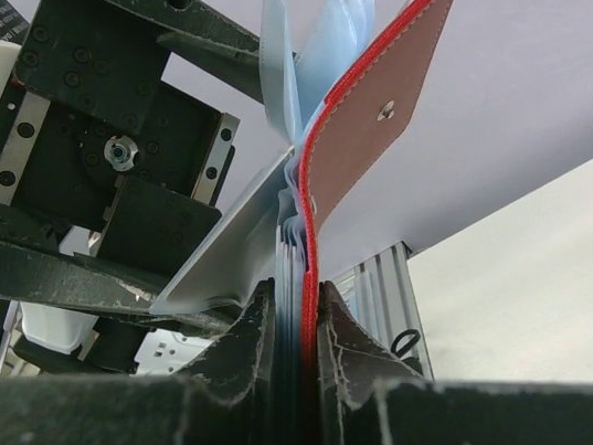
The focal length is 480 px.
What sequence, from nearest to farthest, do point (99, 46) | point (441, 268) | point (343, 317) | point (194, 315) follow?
point (343, 317), point (194, 315), point (99, 46), point (441, 268)

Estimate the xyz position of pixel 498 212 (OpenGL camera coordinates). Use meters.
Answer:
(0.274, 0.013, -0.642)

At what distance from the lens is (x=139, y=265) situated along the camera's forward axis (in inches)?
8.11

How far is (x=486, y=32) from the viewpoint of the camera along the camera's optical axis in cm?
55.1

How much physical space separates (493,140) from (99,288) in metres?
0.58

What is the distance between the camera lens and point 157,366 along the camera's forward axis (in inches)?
18.52

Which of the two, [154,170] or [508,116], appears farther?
[508,116]

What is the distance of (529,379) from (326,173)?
434mm

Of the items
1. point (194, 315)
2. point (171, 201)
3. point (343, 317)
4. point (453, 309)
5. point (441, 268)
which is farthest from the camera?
point (441, 268)

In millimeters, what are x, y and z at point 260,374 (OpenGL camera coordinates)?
(-6, -25, -77)

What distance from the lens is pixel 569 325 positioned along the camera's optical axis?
47.5 centimetres

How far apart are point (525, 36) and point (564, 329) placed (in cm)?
33.2

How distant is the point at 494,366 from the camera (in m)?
0.50

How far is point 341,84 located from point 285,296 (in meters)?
0.05

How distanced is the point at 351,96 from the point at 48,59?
124 millimetres

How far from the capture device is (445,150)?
644 millimetres

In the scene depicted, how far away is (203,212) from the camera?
0.713ft

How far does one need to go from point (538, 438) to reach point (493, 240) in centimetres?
63.4

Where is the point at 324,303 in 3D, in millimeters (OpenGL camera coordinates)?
(7, -20, -120)

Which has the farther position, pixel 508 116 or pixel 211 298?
pixel 508 116

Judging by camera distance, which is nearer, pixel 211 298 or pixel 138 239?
pixel 211 298

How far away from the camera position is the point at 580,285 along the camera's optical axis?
496 mm

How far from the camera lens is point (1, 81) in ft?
0.60
